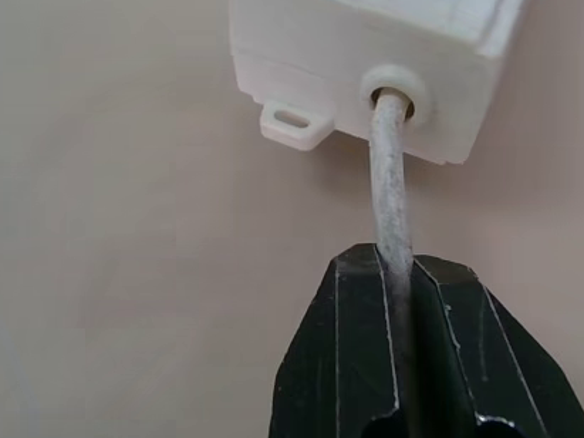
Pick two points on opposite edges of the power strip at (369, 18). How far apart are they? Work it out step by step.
Real span ≈ 6.0 cm
Opposite edges: (230, 18), (519, 18)
Span in the image = 519 - 230 = 289 px
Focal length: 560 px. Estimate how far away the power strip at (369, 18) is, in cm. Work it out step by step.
Depth = focal length · real span / span in the image = 560 · 6.0 / 289 = 11.6 cm
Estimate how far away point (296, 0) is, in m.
0.11
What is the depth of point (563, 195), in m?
0.15
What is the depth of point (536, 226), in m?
0.14
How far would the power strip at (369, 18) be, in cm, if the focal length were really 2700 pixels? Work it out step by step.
Depth = focal length · real span / span in the image = 2700 · 6.0 / 289 = 56.1 cm
